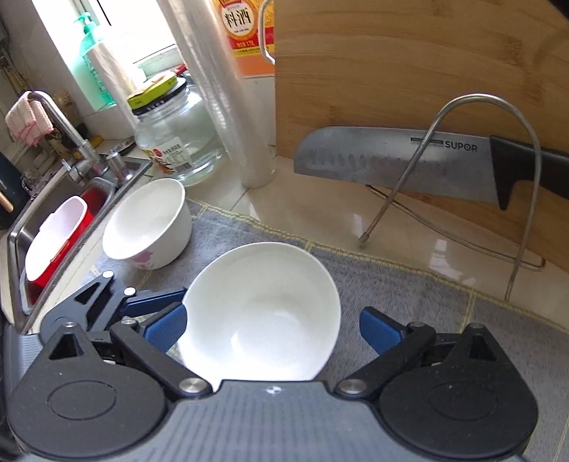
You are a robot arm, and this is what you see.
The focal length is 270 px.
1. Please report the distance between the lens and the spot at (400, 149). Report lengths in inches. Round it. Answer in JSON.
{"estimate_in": 7}
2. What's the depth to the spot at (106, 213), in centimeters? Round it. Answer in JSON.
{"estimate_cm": 39}
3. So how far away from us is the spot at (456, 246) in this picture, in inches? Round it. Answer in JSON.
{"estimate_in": 8}
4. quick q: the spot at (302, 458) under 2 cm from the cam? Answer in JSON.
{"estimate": false}
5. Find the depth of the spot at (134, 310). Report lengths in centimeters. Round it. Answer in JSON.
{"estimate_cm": 17}
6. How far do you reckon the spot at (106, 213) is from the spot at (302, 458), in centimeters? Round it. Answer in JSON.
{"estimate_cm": 48}
